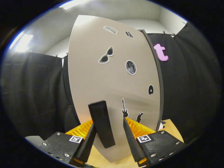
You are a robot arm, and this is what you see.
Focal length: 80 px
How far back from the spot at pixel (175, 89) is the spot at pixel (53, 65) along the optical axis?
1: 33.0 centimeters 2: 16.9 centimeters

2

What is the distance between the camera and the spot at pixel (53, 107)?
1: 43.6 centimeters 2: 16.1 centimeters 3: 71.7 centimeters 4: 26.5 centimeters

3

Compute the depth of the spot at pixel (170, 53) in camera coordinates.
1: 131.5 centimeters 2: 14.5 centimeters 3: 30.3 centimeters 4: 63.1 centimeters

4

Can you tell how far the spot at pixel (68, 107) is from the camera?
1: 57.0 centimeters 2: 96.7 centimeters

2

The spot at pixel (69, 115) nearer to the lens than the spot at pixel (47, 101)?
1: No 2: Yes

1

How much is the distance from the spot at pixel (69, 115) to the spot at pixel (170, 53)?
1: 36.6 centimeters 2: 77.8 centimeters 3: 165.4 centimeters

3

